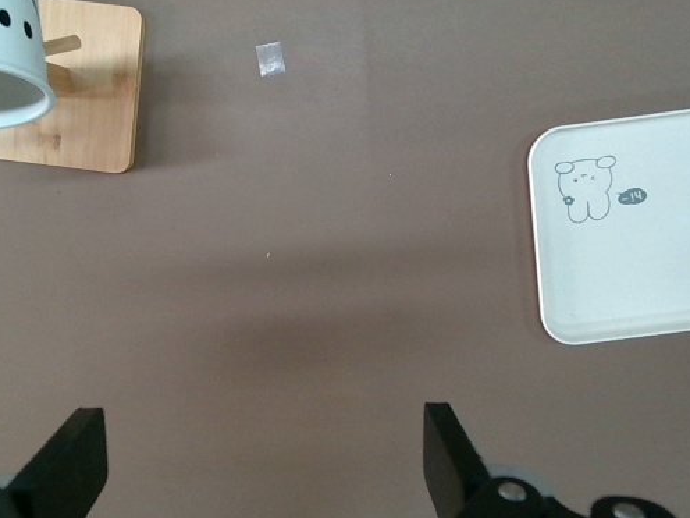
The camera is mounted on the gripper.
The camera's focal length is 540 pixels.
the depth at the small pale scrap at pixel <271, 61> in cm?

52.5 cm

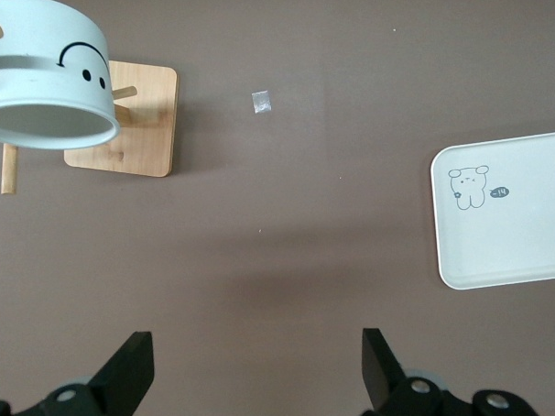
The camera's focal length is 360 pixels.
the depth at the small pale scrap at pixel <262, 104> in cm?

52.6 cm

